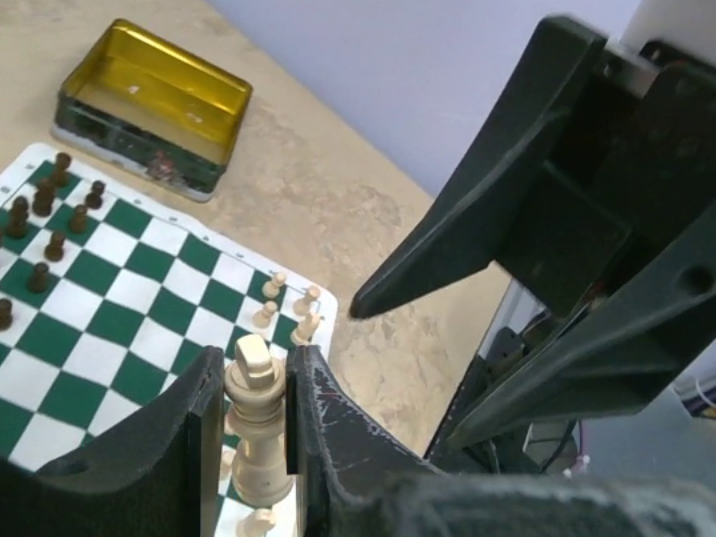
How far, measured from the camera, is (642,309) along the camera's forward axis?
171 millimetres

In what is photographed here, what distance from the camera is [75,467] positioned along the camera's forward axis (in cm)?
7.0

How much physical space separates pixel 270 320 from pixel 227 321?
0.129ft

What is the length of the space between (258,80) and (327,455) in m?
0.767

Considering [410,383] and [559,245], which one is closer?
[559,245]

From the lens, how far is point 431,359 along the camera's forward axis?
2.051 ft

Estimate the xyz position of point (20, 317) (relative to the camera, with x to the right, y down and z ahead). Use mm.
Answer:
(-252, 37, 401)

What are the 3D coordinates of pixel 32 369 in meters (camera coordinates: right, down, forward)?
(-0.231, 0.072, 0.383)

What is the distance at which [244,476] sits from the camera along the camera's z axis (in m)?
0.156

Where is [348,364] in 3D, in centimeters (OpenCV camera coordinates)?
(-1.1, 9.2, 55.5)

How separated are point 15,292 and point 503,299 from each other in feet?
1.885

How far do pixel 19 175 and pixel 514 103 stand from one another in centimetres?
44.3

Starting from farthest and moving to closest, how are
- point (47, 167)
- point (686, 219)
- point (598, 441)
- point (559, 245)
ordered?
point (598, 441) > point (47, 167) > point (559, 245) > point (686, 219)

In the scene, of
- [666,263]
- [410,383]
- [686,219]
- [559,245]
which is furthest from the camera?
[410,383]

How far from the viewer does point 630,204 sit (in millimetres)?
204

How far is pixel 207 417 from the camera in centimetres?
9.4

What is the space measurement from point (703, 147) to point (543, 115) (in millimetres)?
47

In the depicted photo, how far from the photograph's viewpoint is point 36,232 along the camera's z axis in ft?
1.478

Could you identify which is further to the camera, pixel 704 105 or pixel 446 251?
pixel 446 251

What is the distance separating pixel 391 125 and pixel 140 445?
0.821 m

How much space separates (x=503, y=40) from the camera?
0.746m

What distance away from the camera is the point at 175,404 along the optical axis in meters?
0.098
